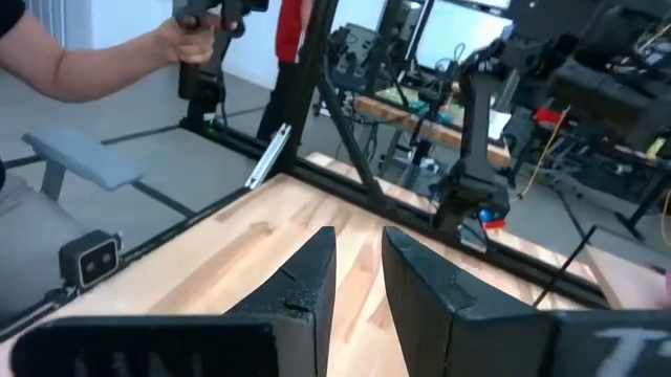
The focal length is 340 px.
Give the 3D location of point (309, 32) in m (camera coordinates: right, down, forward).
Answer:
(-0.044, -0.282, 0.613)

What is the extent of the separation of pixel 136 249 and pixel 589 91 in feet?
1.918

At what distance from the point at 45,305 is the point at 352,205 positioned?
497 millimetres

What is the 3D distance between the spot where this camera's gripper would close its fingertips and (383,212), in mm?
593

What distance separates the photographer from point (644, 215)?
12.926 feet

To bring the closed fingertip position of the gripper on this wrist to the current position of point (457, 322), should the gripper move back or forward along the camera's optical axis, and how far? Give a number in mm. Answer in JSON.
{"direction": "back", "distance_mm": 49}

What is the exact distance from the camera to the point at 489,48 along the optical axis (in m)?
0.662

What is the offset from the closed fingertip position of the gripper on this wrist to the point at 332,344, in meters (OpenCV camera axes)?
(-0.012, 0.160, 0.287)

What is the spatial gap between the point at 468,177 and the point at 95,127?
2.645 m

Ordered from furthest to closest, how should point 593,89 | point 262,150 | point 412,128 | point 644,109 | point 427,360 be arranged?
1. point 412,128
2. point 262,150
3. point 593,89
4. point 644,109
5. point 427,360

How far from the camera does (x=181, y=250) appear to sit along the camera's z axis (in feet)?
1.498

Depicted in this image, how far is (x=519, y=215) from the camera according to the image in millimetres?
3067

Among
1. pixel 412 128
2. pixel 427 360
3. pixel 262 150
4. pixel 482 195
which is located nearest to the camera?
pixel 427 360

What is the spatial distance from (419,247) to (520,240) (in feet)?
2.544

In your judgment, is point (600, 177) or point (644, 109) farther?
point (600, 177)

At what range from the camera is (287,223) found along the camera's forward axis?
0.585 meters

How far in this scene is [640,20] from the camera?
36.5cm

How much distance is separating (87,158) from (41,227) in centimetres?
17.2

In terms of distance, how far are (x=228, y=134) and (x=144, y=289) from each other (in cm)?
48.9

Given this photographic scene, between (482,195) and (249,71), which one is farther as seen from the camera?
(249,71)

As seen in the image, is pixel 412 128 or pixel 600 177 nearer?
pixel 412 128

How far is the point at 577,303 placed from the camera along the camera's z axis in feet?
2.017

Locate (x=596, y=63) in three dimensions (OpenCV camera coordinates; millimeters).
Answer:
(310, -150, 402)

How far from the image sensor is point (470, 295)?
65mm

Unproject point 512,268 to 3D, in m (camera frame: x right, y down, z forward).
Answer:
(0.334, 0.148, 0.640)

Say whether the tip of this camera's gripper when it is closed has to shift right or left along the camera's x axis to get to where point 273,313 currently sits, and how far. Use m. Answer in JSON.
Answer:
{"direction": "left", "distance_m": 0.021}

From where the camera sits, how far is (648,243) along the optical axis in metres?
3.378
